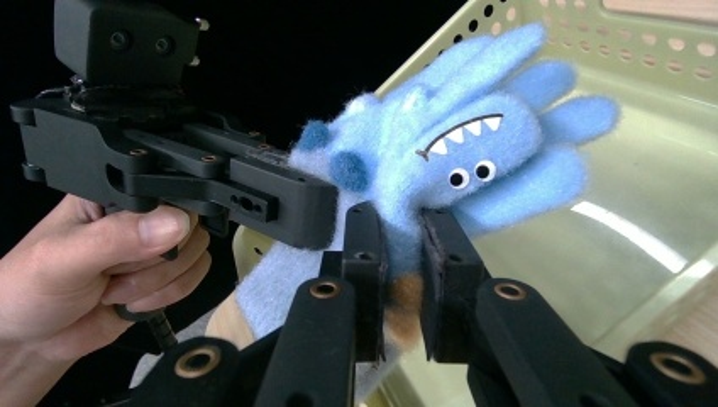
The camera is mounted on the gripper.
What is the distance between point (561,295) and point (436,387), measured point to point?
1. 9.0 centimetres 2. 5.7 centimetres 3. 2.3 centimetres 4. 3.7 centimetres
1
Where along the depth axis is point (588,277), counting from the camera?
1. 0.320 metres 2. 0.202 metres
2
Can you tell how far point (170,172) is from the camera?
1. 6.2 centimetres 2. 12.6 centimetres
2
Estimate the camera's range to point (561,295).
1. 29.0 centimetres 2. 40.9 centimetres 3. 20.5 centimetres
3
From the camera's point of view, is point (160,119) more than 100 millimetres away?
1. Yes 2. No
1
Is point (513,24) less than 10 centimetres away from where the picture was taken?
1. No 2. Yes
1
